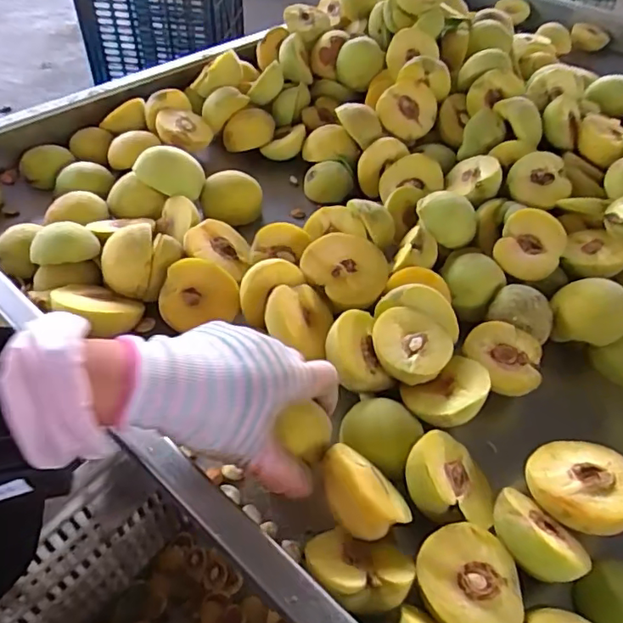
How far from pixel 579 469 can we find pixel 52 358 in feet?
1.09

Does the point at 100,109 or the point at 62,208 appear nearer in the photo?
the point at 62,208

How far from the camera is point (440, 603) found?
298mm

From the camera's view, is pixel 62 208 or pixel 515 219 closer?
pixel 515 219

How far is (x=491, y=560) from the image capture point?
0.32 m

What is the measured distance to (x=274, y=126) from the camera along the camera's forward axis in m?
0.67

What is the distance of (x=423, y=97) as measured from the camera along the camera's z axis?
2.037 ft

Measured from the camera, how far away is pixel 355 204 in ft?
1.72

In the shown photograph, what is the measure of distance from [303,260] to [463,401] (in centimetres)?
18.5

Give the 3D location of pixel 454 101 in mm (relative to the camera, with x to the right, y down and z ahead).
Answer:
(170, -249, 636)

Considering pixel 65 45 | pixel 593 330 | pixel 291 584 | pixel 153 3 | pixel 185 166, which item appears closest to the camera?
pixel 291 584

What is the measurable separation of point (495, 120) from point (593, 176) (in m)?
0.12

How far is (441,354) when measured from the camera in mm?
414

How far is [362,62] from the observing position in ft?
2.26

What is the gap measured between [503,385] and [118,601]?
55.3cm

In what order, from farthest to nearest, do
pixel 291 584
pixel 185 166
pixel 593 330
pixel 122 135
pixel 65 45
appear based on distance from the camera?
pixel 65 45 > pixel 122 135 > pixel 185 166 > pixel 593 330 > pixel 291 584

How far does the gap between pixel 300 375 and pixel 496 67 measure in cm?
46.7

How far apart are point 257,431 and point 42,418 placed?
4.56 inches

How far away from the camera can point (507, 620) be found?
0.30m

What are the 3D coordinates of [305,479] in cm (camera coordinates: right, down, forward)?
(-0.4, 10.4, 33.2)

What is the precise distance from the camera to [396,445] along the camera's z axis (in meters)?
0.38

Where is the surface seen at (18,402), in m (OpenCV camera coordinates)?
(-0.139, 0.043, 0.254)

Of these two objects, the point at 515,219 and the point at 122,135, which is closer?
the point at 515,219
